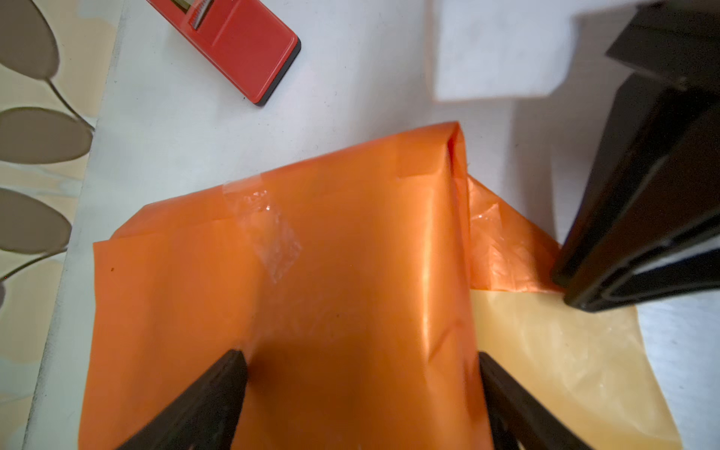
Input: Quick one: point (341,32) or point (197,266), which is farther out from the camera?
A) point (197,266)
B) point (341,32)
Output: B) point (341,32)
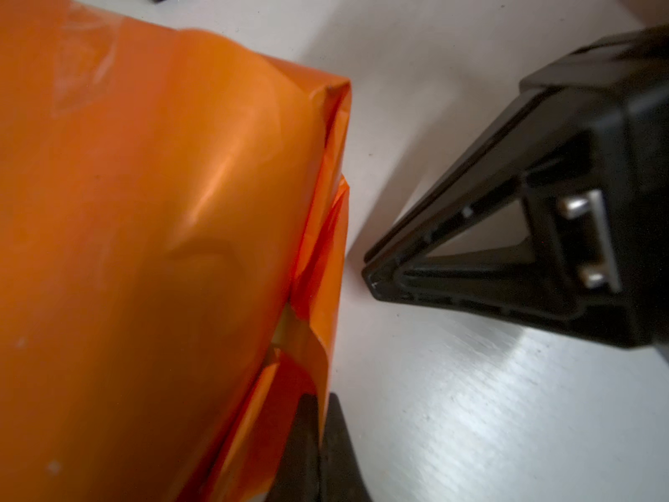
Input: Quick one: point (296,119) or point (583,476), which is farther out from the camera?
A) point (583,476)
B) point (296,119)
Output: A) point (583,476)
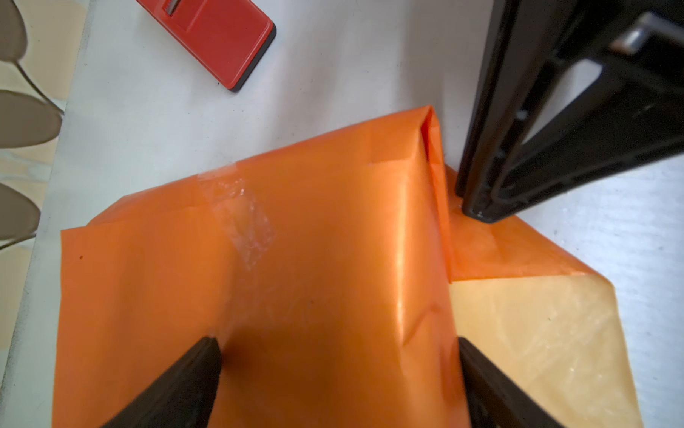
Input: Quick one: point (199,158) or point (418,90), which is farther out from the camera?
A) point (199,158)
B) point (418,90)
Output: A) point (199,158)
